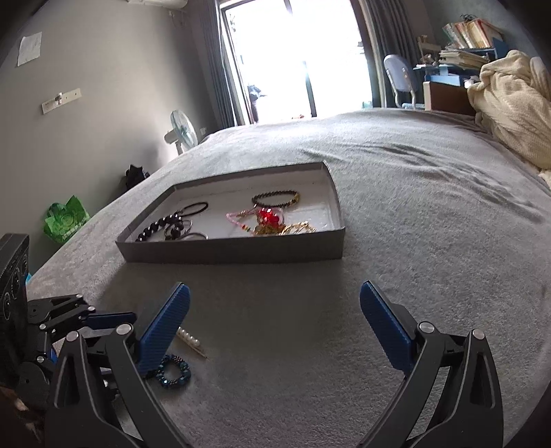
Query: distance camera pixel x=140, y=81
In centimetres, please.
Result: 131.1 cm
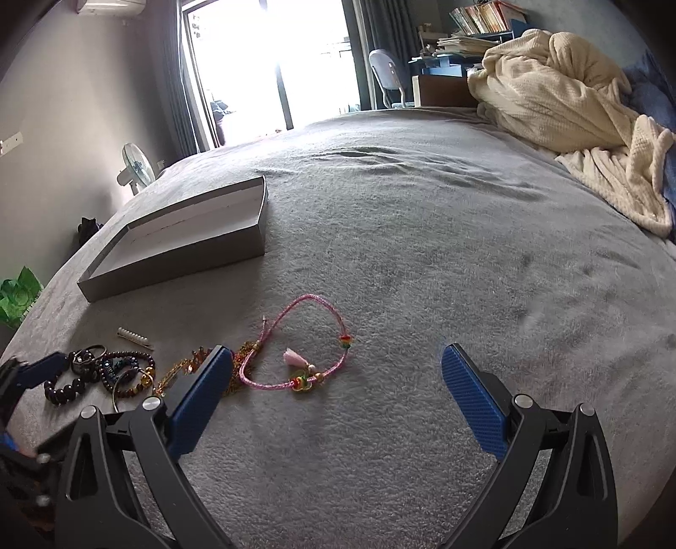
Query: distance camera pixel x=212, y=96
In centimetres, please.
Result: 222.1 cm
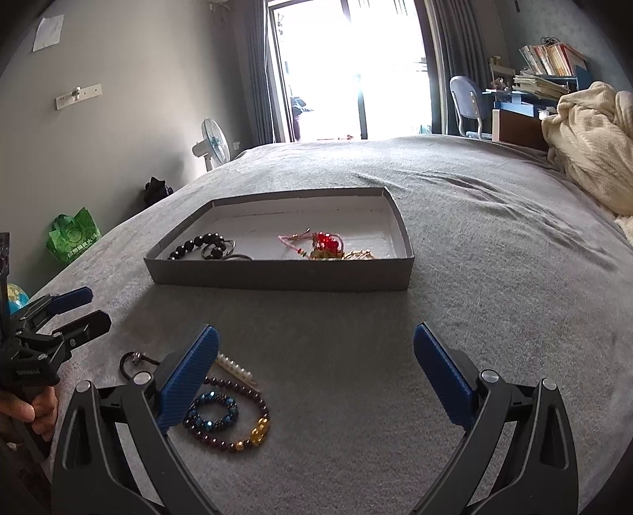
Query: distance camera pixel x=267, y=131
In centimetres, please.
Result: 229.9 cm
